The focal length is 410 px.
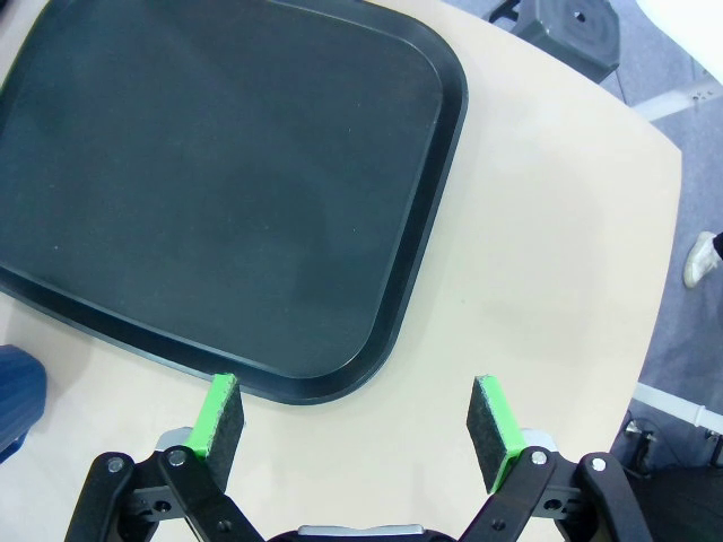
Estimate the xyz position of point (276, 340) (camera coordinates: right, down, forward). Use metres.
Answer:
(-0.054, 0.038, 0.249)

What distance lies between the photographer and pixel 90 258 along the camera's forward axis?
0.23m

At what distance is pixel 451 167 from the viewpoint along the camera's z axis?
0.868 ft

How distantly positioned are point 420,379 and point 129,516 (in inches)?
8.43

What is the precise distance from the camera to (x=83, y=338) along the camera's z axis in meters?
0.23

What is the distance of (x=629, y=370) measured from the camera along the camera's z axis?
29.5cm

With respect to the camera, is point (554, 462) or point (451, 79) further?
point (451, 79)

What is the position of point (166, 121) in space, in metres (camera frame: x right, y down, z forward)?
(-0.129, -0.104, 0.233)

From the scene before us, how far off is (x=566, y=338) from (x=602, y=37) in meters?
0.95

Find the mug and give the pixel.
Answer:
(17,400)

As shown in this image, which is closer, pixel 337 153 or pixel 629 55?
pixel 337 153

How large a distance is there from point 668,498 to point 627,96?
150.8cm

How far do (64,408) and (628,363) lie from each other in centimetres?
45.1

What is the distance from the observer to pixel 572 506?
85 millimetres

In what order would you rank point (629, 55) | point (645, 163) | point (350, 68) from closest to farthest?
1. point (350, 68)
2. point (645, 163)
3. point (629, 55)

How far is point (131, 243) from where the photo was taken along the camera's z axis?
233 millimetres

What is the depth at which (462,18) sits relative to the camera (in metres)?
0.26

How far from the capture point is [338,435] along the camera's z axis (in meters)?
0.26
